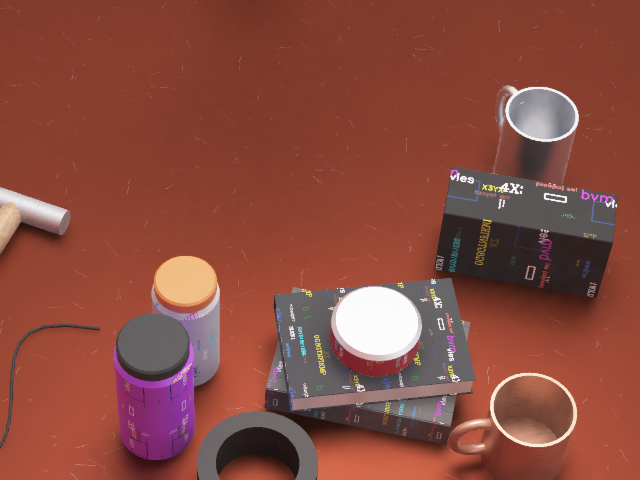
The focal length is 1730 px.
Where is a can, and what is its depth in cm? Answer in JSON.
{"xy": [375, 331], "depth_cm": 160.6}
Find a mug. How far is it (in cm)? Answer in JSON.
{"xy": [526, 420], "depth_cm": 166.0}
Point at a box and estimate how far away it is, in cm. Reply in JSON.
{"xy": [526, 232], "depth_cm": 169.7}
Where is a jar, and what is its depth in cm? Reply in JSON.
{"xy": [154, 386], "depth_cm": 151.4}
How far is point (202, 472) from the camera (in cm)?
155.8
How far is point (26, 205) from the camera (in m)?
1.76
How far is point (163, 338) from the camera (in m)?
1.52
